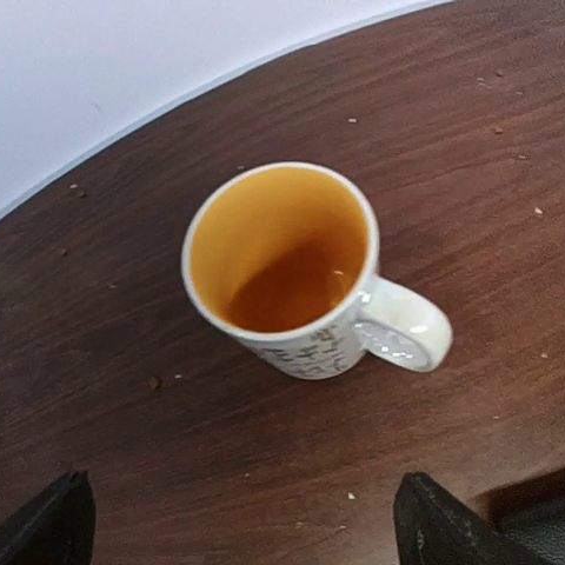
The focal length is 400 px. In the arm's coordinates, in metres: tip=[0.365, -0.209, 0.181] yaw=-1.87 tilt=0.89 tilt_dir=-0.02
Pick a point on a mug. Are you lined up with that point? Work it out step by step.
Mug: pixel (281, 246)
Going straight down, the gripper lands at: (327, 474)
Error right in the image ≈ -0.011 m
Error up in the image ≈ 0.135 m
Image right, in the arm's axes = (cos(yaw), sin(yaw)) = (cos(-1.87), sin(-1.87)) = (-0.295, -0.956)
Image up, in the arm's axes = (-sin(yaw), cos(yaw)) = (0.956, -0.295)
Move = error right * image right + error up * image up = -0.011 * (-0.295, -0.956) + 0.135 * (0.956, -0.295) = (0.132, -0.029) m
Goal = tip + move = (0.365, -0.209) + (0.132, -0.029) = (0.497, -0.238) m
Distance to move = sqrt(0.132^2 + (-0.029)^2) = 0.135 m
Lined up (within 0.02 m)? 0.135 >= 0.02, so no
